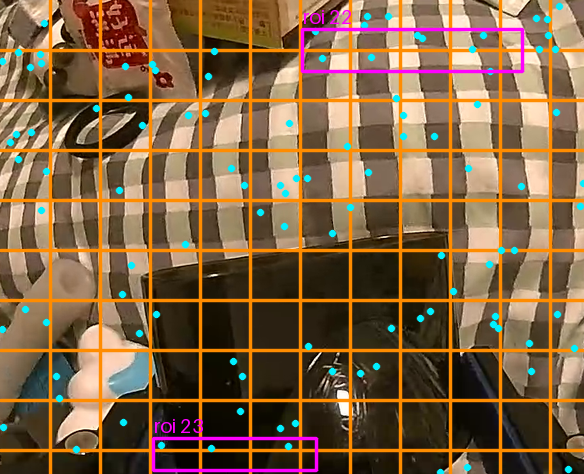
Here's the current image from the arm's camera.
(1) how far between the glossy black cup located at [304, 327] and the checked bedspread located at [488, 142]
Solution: Between the glossy black cup located at [304, 327] and the checked bedspread located at [488, 142], the distance is 0.077 m.
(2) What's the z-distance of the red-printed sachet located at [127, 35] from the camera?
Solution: Looking through the camera, the red-printed sachet located at [127, 35] is about 0.156 m away.
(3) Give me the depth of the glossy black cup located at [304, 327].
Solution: Seen from the camera, the glossy black cup located at [304, 327] lies at a depth of 0.084 m.
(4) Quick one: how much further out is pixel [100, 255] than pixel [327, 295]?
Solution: The additional distance from the camera to pixel [100, 255], beyond pixel [327, 295], is 0.077 m.
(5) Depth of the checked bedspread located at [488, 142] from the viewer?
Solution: From the viewpoint of this photo, the checked bedspread located at [488, 142] is 0.121 m away.
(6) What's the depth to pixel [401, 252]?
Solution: Pixel [401, 252] sits 0.090 m from the camera.
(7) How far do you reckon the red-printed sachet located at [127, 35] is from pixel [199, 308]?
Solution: The red-printed sachet located at [127, 35] and pixel [199, 308] sit about 0.120 m from each other.
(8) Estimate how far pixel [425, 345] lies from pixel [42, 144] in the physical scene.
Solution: Taking depth into account, pixel [42, 144] and pixel [425, 345] are 0.182 m apart.
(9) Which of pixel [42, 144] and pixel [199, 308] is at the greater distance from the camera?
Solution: Of pixel [42, 144] and pixel [199, 308], the one farther from the camera is pixel [42, 144].
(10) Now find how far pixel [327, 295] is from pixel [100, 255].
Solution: The segment joining pixel [100, 255] and pixel [327, 295] has a length of 0.109 m.
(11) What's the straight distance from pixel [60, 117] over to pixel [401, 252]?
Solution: Pixel [60, 117] and pixel [401, 252] sit about 0.184 m from each other.
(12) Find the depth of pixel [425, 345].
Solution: Pixel [425, 345] is at a depth of 0.088 m.
